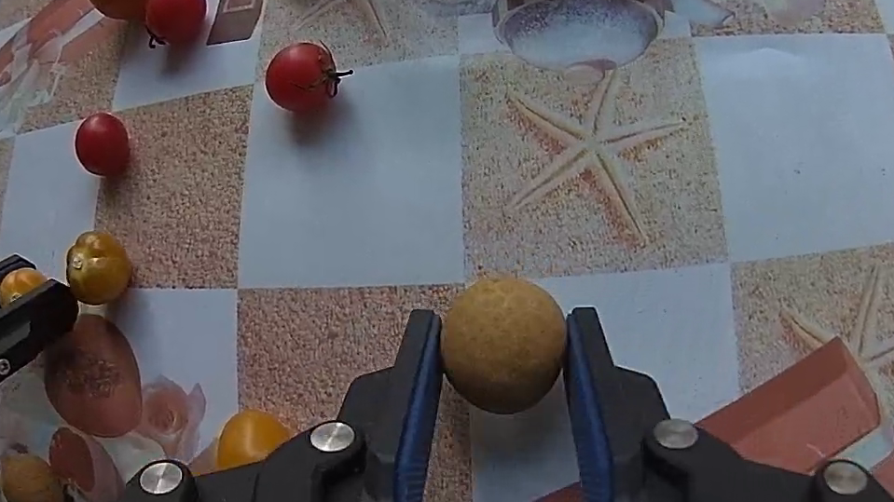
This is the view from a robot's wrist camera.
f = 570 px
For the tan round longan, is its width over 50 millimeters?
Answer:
nope
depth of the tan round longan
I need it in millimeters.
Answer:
105 millimeters
